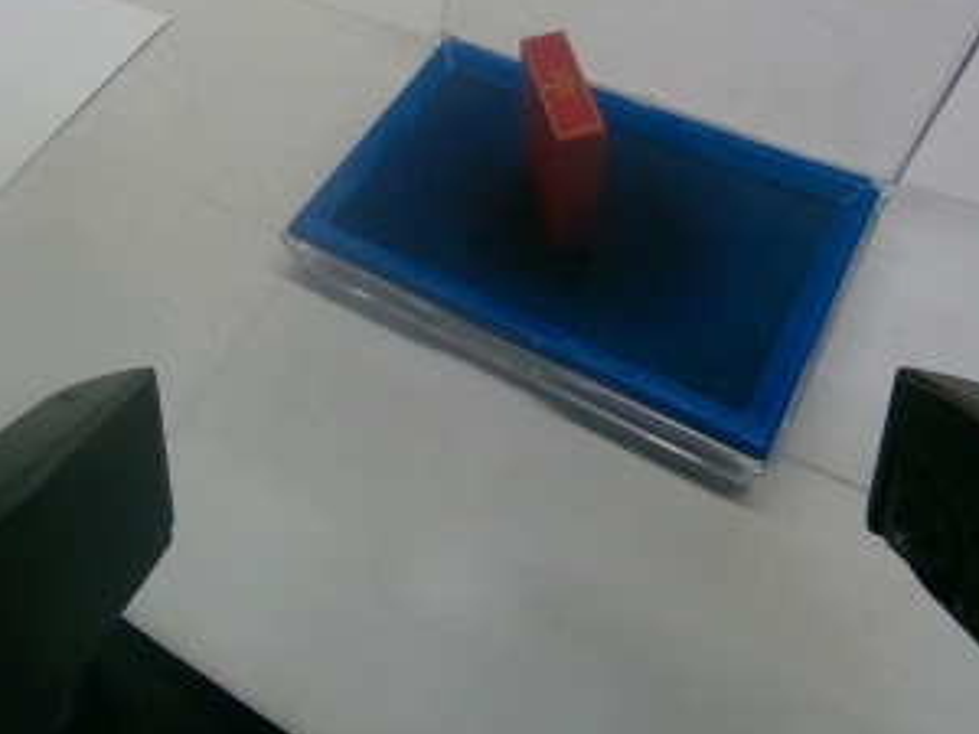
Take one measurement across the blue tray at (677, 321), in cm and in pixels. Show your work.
Actual span: about 13.1 cm
Opposite edges: (364, 138), (819, 335)
Span in pixels = sqrt((819 - 364)^2 + (335 - 138)^2) = 496 px
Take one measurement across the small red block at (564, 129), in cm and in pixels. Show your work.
Actual span: about 4.9 cm
Opposite edges: (564, 37), (564, 252)
Span in pixels = 252 - 37 = 215 px
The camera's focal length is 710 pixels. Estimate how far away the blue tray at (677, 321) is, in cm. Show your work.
Depth = focal length * actual span / span in pixels = 710 * 13.1 / 496 = 18.8 cm
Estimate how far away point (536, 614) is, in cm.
15.9
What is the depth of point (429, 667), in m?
0.16
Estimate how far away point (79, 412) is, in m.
0.08
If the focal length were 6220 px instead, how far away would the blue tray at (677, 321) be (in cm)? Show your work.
Depth = focal length * actual span / span in pixels = 6220 * 13.1 / 496 = 164.3 cm
